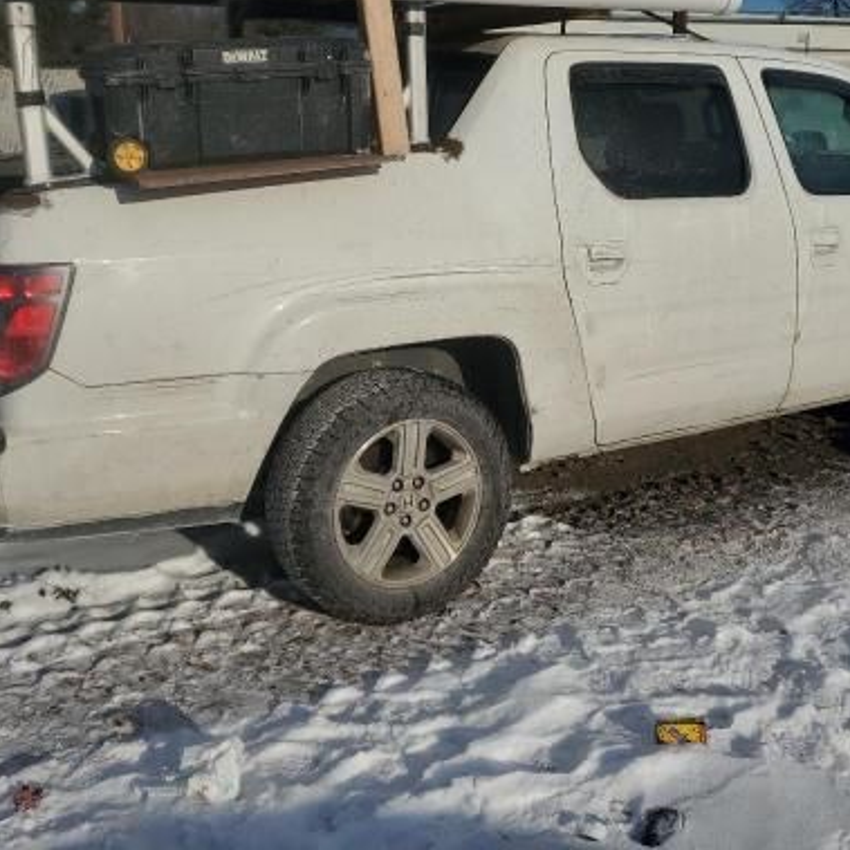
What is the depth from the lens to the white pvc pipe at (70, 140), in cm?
327.9
